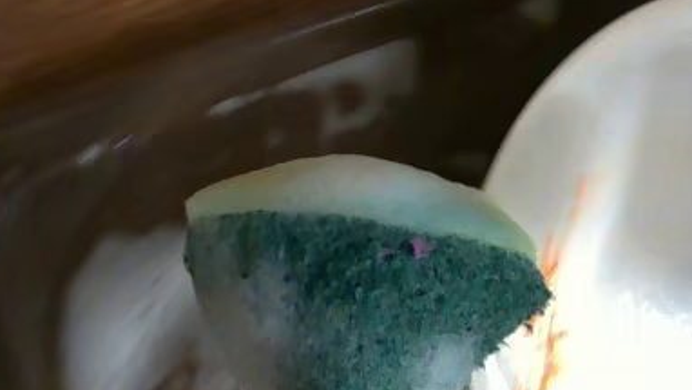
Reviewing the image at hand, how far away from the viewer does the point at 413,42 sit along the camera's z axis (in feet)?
0.591

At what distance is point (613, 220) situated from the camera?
7.66 inches

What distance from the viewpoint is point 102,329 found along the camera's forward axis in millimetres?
166

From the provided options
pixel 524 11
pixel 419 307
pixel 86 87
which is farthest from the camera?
pixel 524 11

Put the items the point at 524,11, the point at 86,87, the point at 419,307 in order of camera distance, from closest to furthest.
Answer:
the point at 419,307, the point at 86,87, the point at 524,11

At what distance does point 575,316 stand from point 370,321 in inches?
5.59

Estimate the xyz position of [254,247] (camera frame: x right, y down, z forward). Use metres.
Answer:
(-0.012, 0.007, 0.078)

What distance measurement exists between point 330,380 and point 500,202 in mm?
120

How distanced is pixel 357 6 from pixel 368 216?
11.7 centimetres

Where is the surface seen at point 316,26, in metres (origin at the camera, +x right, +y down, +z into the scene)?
(-0.009, -0.049, 0.175)

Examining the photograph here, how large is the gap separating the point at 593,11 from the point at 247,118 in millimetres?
116

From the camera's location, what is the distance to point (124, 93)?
0.165m

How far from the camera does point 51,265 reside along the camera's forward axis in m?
0.163

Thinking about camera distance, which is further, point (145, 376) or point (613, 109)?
point (613, 109)

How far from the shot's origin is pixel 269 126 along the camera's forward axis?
173mm

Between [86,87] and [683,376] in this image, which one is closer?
[86,87]

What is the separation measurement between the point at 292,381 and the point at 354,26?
0.125 m

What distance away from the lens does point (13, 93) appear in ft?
0.532

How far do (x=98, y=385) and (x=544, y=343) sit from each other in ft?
0.458

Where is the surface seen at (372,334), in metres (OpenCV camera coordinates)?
(0.003, 0.018, 0.075)

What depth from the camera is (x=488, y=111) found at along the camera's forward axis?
0.185 meters

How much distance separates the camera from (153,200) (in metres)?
0.168

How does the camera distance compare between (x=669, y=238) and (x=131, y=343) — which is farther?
(x=669, y=238)
